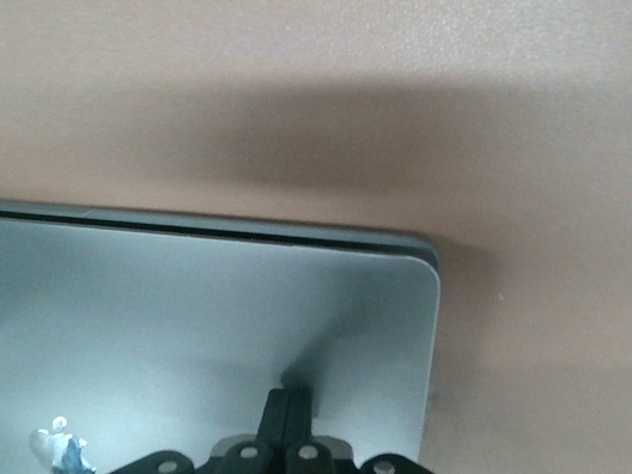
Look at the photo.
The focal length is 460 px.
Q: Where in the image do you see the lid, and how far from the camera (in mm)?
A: (178, 322), 160 millimeters
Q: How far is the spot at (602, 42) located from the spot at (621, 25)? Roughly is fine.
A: about 5 millimeters
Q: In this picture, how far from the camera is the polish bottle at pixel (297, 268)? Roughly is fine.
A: no polish bottle visible
